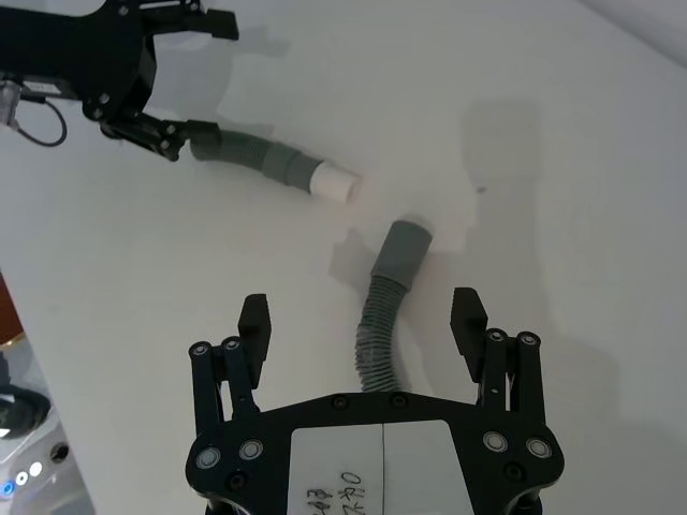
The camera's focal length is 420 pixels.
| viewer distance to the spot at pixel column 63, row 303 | 34.0 centimeters |
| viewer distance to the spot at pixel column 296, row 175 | 29.7 centimeters |
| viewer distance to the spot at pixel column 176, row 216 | 33.3 centimeters |
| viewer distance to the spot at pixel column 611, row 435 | 21.8 centimeters |
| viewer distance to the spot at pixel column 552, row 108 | 28.8 centimeters |
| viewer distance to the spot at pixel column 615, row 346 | 23.3 centimeters |
